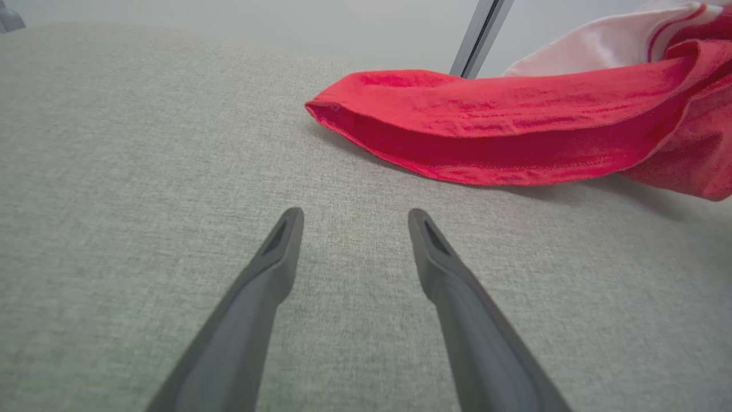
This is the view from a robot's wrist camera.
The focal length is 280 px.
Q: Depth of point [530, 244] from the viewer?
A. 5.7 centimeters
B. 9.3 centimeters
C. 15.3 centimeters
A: C. 15.3 centimeters
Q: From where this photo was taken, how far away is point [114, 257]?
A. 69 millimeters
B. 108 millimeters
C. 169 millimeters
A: B. 108 millimeters
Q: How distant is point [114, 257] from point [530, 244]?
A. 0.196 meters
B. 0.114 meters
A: A. 0.196 meters
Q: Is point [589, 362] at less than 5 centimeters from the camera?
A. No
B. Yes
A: A. No
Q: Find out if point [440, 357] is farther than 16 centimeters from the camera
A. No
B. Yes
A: A. No
